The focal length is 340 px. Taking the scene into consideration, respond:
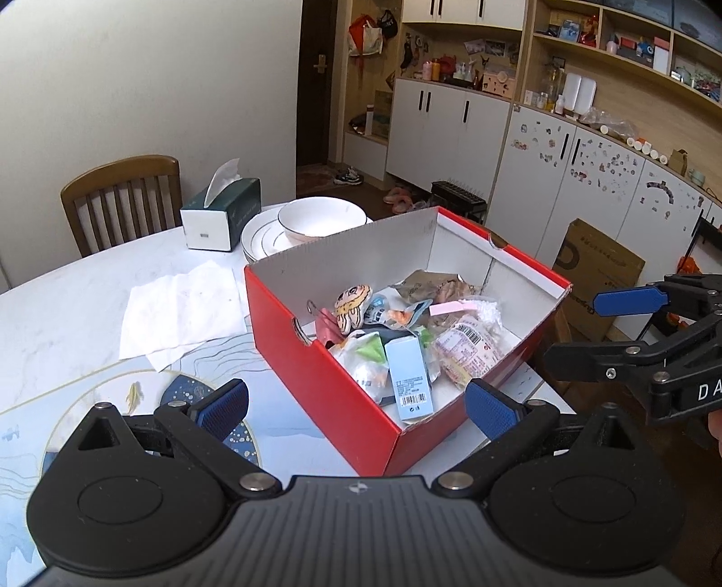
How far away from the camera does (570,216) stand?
1519 millimetres

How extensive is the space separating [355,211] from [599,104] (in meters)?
1.897

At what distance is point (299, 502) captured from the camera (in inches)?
2.12

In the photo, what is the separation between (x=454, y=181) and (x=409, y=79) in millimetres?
849

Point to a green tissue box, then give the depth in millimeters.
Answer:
(221, 217), 469 millimeters

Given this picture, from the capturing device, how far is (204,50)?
2.691 feet

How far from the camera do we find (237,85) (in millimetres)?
975

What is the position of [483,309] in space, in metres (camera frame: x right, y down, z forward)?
(0.147, 0.010, 0.375)

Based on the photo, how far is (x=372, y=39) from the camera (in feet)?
7.411

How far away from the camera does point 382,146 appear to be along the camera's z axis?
2562 millimetres

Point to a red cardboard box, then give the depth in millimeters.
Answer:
(316,357), 237 millimeters

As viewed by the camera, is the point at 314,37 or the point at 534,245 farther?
the point at 314,37

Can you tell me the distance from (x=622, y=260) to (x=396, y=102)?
6.258ft

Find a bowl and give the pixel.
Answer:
[321,219]

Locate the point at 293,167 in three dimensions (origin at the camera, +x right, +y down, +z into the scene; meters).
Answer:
(-0.264, -0.558, 1.321)

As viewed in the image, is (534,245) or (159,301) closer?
(159,301)

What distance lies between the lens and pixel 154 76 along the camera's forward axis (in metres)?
0.774

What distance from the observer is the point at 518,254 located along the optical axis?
36.8 cm

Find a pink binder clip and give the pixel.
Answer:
(327, 328)

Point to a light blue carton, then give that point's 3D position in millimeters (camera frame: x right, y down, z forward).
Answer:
(409, 375), at (45, 65, 289)

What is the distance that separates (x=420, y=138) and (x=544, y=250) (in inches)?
46.02

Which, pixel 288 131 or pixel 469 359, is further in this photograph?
pixel 288 131
